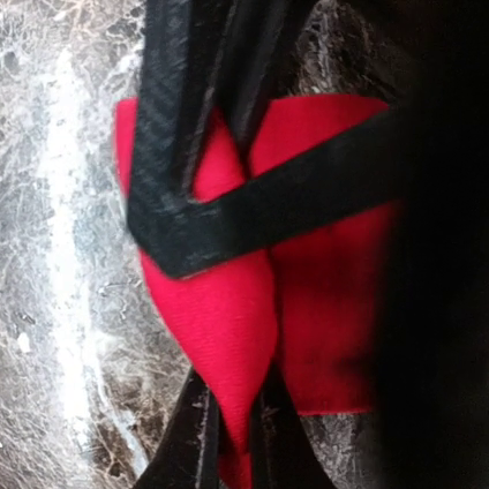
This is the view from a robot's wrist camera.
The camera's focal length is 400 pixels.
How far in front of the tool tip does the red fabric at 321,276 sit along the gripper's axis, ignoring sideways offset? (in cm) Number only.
2.2
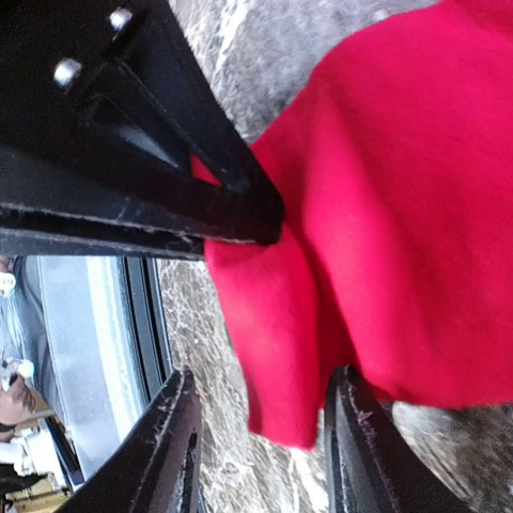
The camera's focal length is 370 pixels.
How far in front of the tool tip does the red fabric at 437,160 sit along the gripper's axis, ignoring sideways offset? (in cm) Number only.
1.3
